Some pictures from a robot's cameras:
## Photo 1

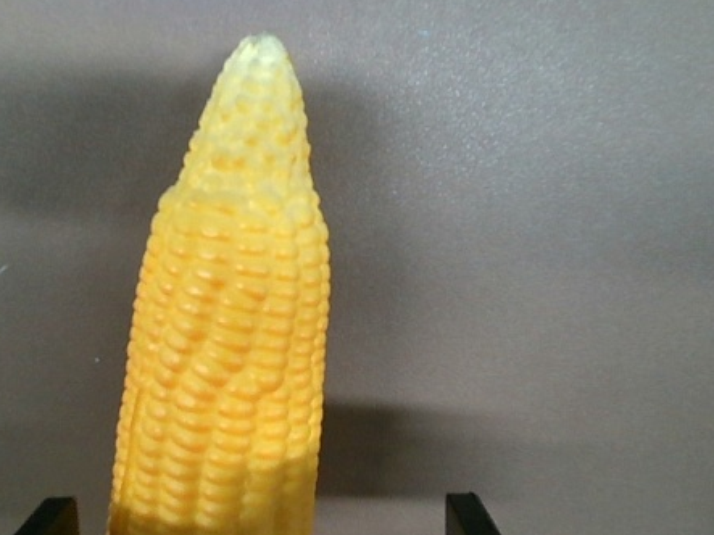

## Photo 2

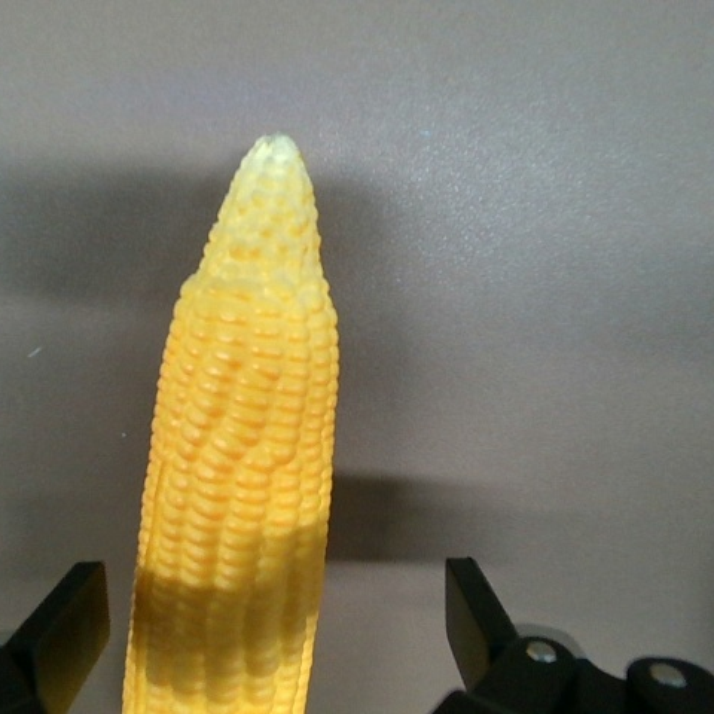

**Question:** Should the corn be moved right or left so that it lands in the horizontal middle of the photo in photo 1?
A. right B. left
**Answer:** A.

